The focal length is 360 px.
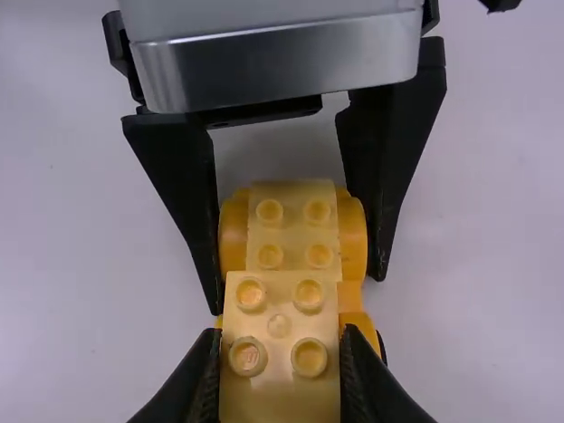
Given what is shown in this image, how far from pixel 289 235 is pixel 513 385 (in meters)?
0.10

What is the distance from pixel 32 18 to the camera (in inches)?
9.40

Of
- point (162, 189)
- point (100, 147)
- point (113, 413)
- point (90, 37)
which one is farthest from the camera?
point (90, 37)

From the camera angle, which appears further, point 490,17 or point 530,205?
point 490,17

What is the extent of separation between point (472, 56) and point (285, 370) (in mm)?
218

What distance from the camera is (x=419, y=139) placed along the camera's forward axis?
113 millimetres

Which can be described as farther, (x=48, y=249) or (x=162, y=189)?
(x=48, y=249)

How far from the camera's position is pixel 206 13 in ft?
0.21

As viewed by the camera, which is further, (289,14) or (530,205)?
(530,205)

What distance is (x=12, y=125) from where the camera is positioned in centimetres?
19.6

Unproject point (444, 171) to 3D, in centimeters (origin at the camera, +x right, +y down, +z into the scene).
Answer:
(8.2, -2.0, 17.8)

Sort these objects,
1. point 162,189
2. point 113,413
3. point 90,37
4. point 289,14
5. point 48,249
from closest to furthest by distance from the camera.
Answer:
point 289,14 → point 162,189 → point 113,413 → point 48,249 → point 90,37

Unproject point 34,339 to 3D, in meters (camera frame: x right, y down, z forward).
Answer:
(-0.102, 0.053, 0.143)

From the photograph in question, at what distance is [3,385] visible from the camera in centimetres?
13.5

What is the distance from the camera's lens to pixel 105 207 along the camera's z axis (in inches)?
6.72

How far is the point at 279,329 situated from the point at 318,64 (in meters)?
0.07

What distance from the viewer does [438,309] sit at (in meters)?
0.15

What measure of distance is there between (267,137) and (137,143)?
0.317 ft

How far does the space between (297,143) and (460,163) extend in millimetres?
84

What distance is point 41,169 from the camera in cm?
18.2

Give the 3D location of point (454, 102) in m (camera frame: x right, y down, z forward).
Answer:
(0.097, -0.061, 0.199)

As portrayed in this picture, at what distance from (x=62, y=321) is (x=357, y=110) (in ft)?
0.48

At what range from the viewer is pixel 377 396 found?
6.3 cm
